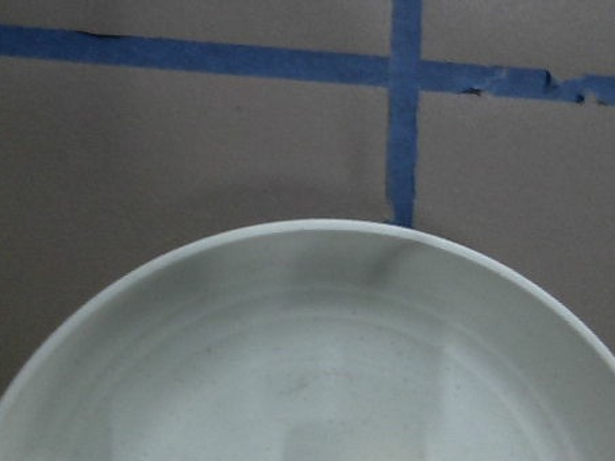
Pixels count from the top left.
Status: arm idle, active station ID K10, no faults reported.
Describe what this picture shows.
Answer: Part of a round, off-white dish with a raised rim sits on a brownish-grey surface marked with crossing strips of blue tape.
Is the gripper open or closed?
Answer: The gripper can't be seen in this photo, so I can't tell.
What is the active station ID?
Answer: The active station ID is K10.
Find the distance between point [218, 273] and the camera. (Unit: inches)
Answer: 6.9 inches
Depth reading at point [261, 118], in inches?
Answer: 7.8 inches
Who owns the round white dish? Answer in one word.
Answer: Unknown
